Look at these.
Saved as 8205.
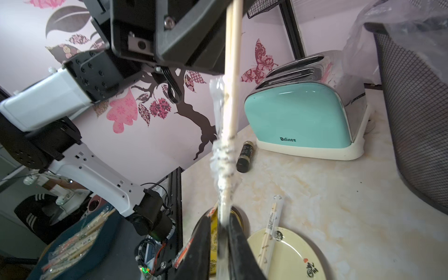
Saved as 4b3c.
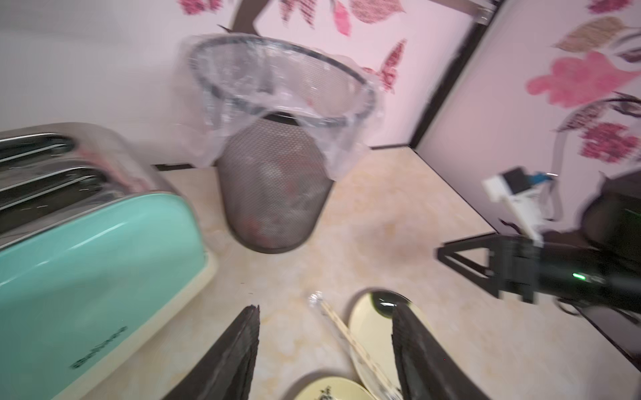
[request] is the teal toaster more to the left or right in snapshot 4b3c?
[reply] Left
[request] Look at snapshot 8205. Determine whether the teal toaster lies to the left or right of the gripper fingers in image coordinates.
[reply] Right
